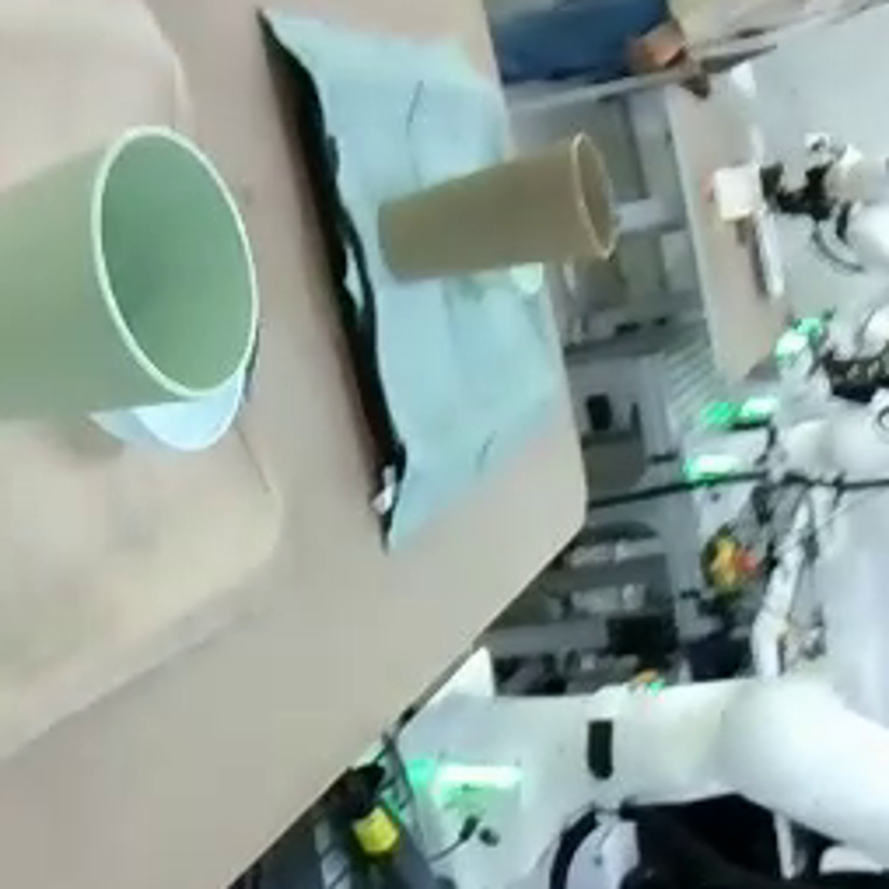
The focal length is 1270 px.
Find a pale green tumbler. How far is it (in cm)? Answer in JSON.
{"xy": [85, 292], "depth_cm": 33.8}
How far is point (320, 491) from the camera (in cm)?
79.7
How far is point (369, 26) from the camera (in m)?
0.945
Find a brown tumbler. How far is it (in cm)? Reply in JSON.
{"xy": [537, 208], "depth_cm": 84.5}
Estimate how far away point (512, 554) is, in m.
1.092
